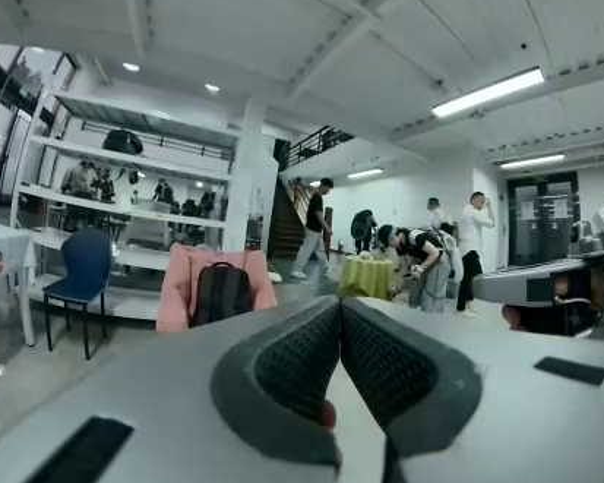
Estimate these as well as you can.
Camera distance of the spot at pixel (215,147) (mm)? 2410mm from the camera.
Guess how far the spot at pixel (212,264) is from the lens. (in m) Close to 1.488m.
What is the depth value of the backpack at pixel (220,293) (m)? Roughly 1.222m from the viewpoint.
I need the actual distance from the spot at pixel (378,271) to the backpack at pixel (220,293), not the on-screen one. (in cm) Roughly 181.6cm.
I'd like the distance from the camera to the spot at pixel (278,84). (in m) 2.439m.
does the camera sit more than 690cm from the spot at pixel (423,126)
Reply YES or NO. NO
